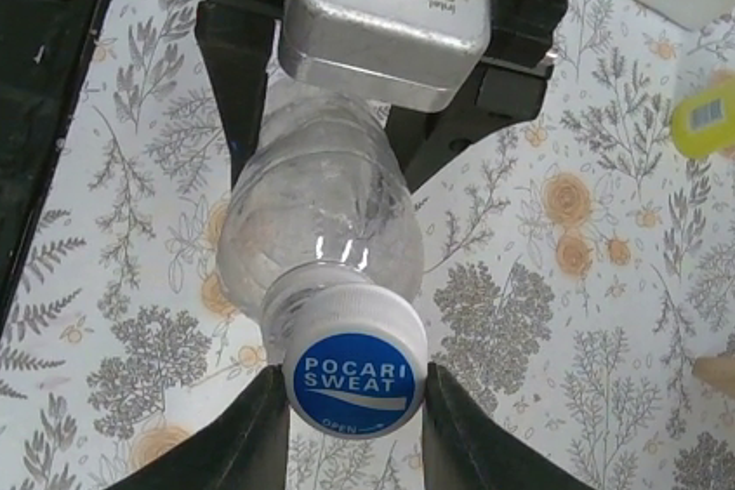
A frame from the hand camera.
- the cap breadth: 2.8 centimetres
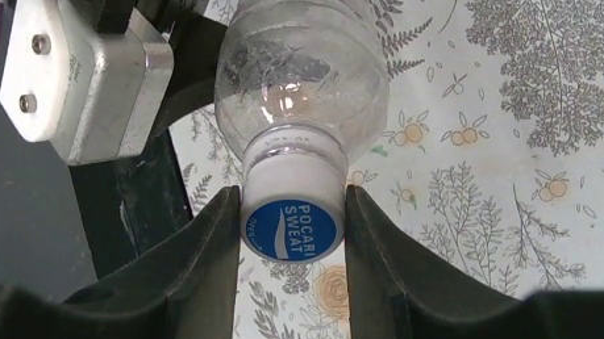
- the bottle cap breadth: 2.6 centimetres
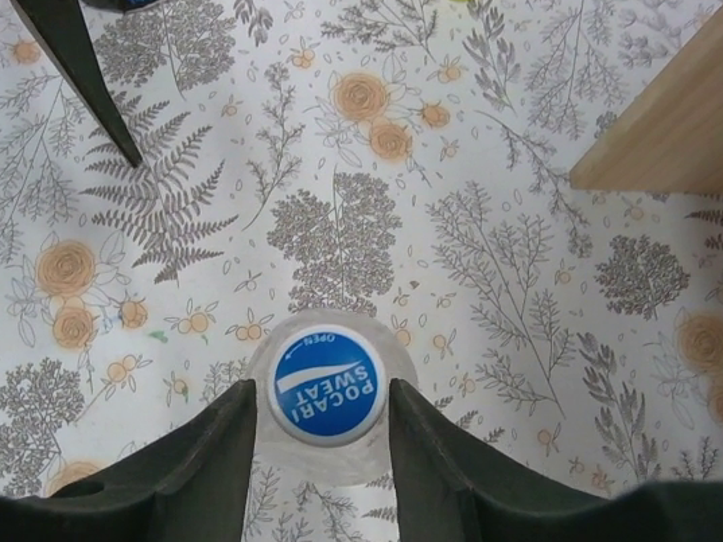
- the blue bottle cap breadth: 3.0 centimetres
